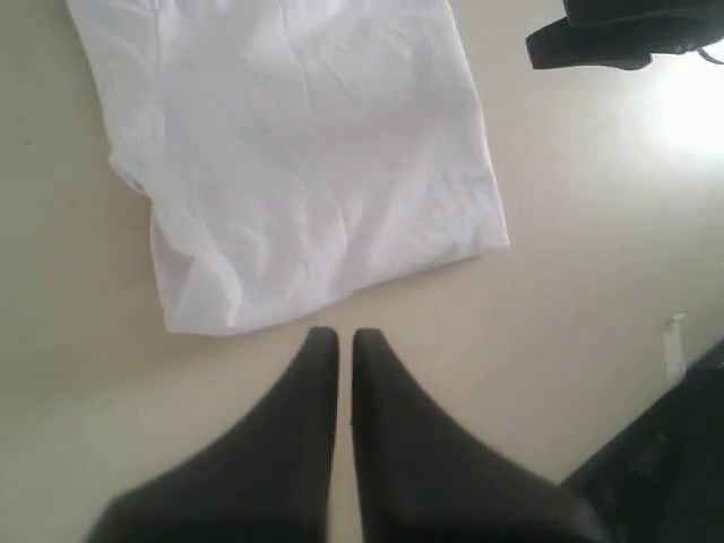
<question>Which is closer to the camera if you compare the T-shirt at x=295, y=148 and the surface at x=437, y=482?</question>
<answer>Looks like the surface at x=437, y=482.</answer>
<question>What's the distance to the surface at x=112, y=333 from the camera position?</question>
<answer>285 mm from the camera.</answer>
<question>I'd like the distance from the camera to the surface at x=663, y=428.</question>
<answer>Around 432 mm.</answer>
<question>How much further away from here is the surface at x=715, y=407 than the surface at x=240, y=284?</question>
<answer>The surface at x=715, y=407 is farther by 118 mm.</answer>
